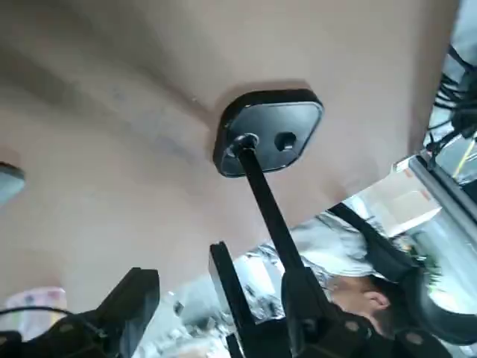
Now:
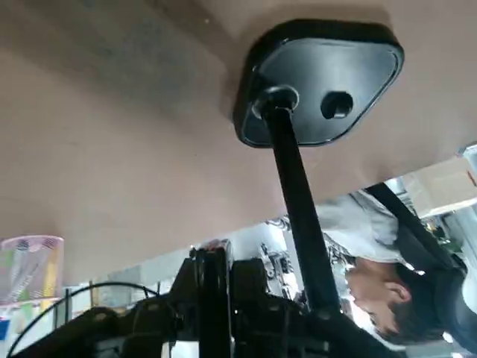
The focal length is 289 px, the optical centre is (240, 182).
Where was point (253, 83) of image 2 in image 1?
[227, 135]
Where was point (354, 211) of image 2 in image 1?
[324, 232]
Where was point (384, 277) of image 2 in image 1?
[362, 288]
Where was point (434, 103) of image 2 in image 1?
[358, 133]
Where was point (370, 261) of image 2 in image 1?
[348, 277]
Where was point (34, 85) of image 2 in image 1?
[76, 152]
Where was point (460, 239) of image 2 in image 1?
[434, 254]
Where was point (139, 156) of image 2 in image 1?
[143, 200]
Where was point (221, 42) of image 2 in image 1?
[203, 111]
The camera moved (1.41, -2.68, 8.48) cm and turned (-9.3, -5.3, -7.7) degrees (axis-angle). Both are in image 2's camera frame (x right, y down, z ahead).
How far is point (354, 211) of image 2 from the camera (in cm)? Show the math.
Match in image 1: (324, 232)
Lens distortion: small
Without the rotation = (324, 232) rotated by (9.3, 5.3, 7.7) degrees = (348, 198)
Parallax in y = 198 - 211 = -13 px
Pixels from centre = 198 - 182 = 16 px
Depth = (focal length * move down - pixels from centre * move ahead) / parallax = (289 * (-2.68) - 16 * 8.48) / (-13) = (-774.52 - 135.68) / (-13) = -910.2 / (-13) = 70.0 cm
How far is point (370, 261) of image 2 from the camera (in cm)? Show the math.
Match in image 1: (348, 277)
Lens distortion: small
Without the rotation = (348, 277) rotated by (9.3, 5.3, 7.7) degrees = (363, 245)
Parallax in y = 245 - 261 = -16 px
Pixels from centre = 245 - 182 = 63 px
Depth = (focal length * move down - pixels from centre * move ahead) / parallax = (289 * (-2.68) - 63 * 8.48) / (-16) = (-774.52 - 534.24) / (-16) = -1308.76 / (-16) = 81.8 cm
